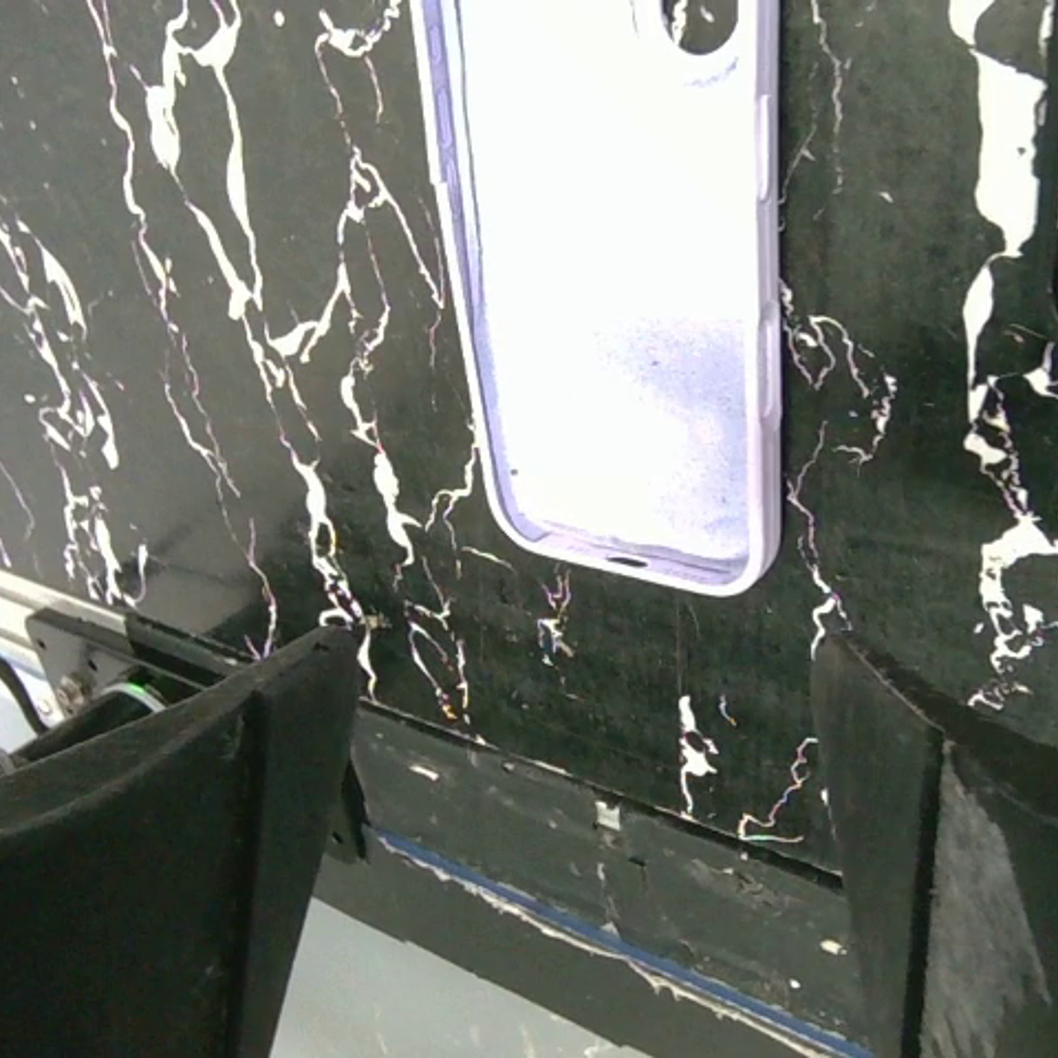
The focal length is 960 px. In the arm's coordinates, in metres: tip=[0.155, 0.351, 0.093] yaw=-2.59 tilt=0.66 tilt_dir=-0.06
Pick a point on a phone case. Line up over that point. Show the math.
Phone case: at (600, 131)
Where the gripper would land: (779, 473)
Offset right in the image ≈ -0.044 m
Offset up in the image ≈ 0.066 m
Image right, in the arm's axes = (cos(yaw), sin(yaw)) = (cos(-2.59), sin(-2.59)) = (-0.852, -0.524)
Image up, in the arm's axes = (-sin(yaw), cos(yaw)) = (0.524, -0.852)
Move = offset right * image right + offset up * image up = -0.044 * (-0.852, -0.524) + 0.066 * (0.524, -0.852) = (0.072, -0.033) m
Target = tip + move = (0.155, 0.351) + (0.072, -0.033) = (0.227, 0.318) m
Distance to move = sqrt(0.072^2 + (-0.033)^2) = 0.079 m
Lined up before moving (within 0.02 m)? 0.079 >= 0.02, so no
